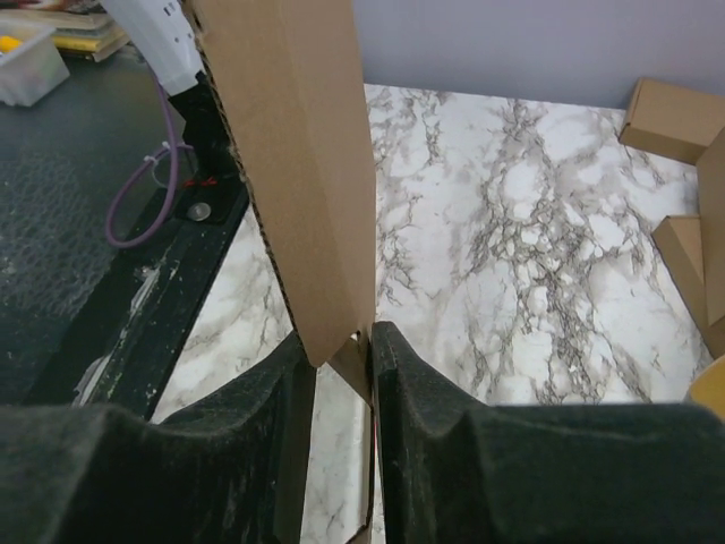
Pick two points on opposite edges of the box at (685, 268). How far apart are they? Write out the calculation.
Actual span ≈ 14.3 cm
Edges: (673, 217), (702, 337)
Span in pixels = √((702 - 673)² + (337 - 217)²) = 123 px
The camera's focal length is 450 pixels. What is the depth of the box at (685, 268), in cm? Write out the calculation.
Distance = focal length · actual span / span in pixels = 450 · 14.3 / 123 = 52.3 cm
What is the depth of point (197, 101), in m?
0.501
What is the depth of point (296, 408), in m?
0.101
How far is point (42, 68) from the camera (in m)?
0.715
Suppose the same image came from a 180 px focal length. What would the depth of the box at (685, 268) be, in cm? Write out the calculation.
Distance = focal length · actual span / span in pixels = 180 · 14.3 / 123 = 20.9 cm
